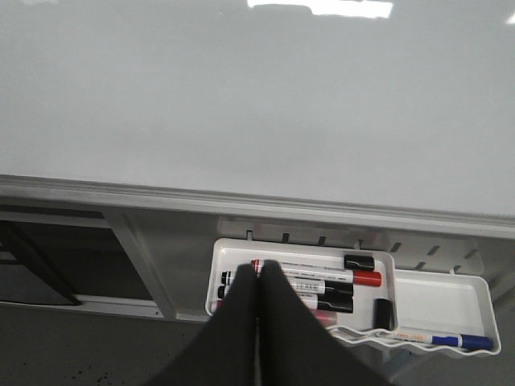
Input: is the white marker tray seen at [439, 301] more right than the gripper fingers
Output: yes
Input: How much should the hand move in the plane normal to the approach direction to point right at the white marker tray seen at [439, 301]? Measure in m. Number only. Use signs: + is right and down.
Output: 0.21, 0.22
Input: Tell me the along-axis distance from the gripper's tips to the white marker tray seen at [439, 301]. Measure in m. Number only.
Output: 0.28
